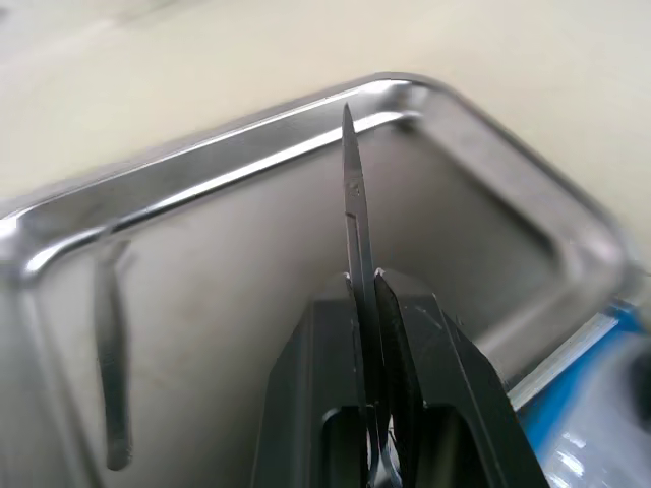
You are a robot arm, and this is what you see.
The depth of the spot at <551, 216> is 0.24 m.
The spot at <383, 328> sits 0.08 m from the camera.
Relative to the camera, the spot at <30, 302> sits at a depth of 0.19 m.
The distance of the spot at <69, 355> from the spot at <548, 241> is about 0.25 m.
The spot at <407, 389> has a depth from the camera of 0.06 m.
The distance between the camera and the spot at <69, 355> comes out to 0.17 m.
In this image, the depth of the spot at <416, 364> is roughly 0.06 m.
